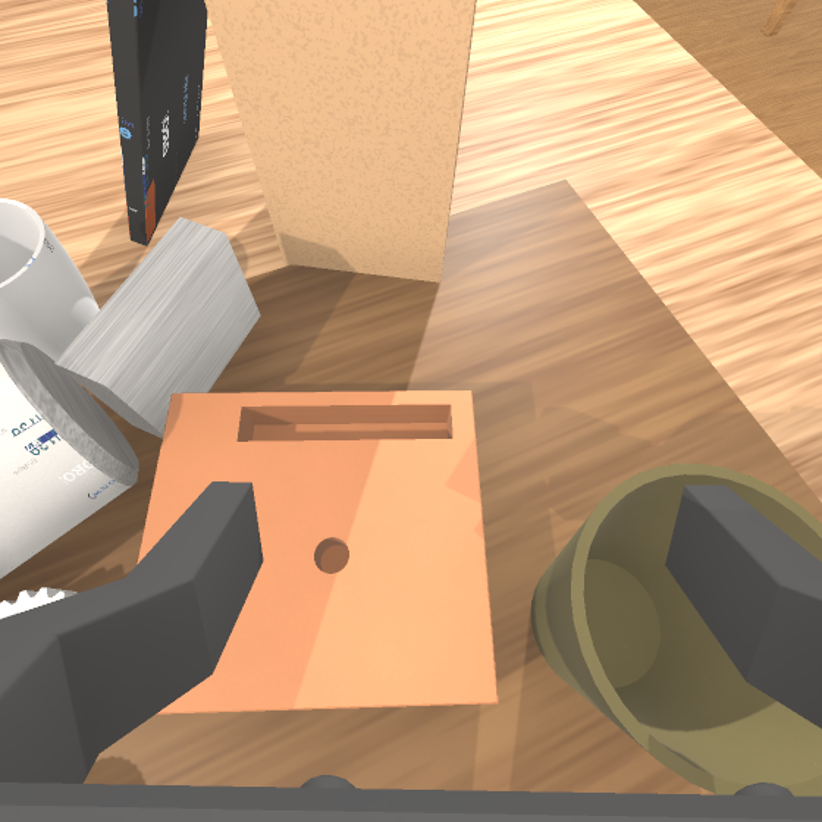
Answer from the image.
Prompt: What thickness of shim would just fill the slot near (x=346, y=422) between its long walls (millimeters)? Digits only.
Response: 14

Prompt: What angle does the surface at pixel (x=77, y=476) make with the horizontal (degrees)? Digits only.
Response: 69

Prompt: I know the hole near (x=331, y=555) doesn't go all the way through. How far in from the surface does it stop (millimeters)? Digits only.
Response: 15

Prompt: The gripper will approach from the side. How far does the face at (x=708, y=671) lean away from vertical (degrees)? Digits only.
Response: 8

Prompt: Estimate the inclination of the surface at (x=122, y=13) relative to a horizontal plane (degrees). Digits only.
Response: 90

